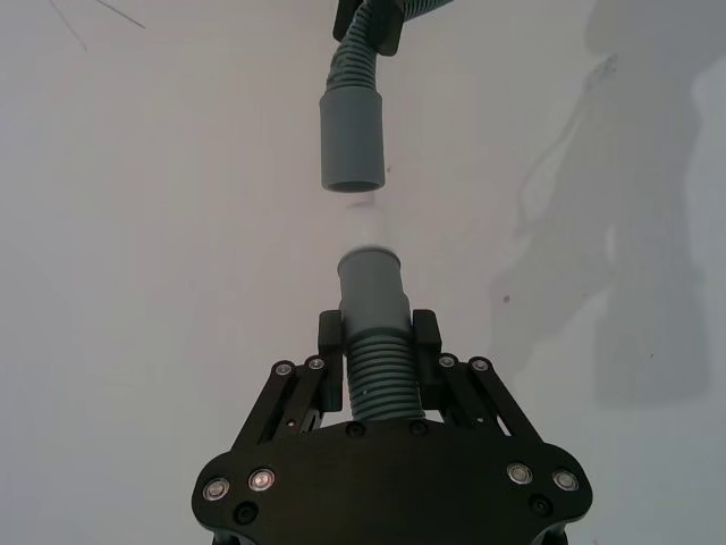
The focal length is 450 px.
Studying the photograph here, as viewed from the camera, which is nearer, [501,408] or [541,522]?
[541,522]

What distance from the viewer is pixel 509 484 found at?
0.10 m

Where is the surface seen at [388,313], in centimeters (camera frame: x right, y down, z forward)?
(1.0, 1.5, 16.5)

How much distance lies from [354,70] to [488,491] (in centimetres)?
15.1

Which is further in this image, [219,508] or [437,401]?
[437,401]

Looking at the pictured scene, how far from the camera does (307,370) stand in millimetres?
151

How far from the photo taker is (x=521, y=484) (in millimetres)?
105

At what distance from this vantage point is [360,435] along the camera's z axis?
0.12 meters

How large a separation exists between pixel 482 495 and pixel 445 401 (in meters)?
0.05

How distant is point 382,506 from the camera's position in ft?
0.34

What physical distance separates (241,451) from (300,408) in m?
0.03

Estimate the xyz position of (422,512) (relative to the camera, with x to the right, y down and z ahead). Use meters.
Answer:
(0.014, 0.055, 0.103)

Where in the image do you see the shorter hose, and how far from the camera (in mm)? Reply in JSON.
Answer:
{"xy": [381, 369], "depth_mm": 155}

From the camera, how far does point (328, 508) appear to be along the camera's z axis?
104mm

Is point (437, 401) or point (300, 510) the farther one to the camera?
point (437, 401)

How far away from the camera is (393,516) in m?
0.10

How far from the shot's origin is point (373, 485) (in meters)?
0.11
